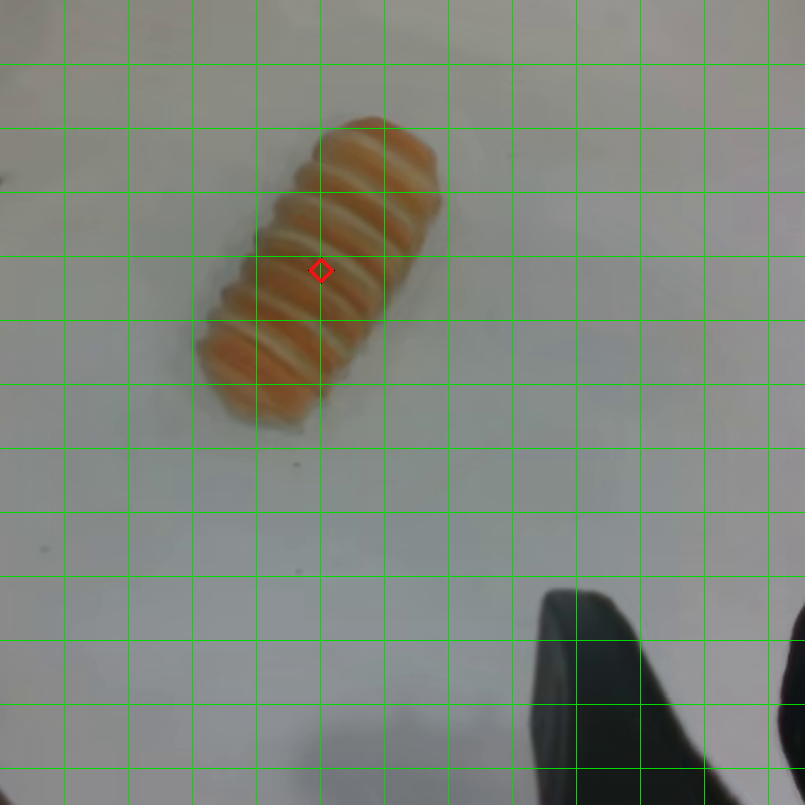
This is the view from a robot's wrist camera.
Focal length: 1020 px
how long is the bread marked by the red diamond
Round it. 14 centimetres
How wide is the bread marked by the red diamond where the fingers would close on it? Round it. 6 centimetres
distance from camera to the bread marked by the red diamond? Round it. 42 centimetres
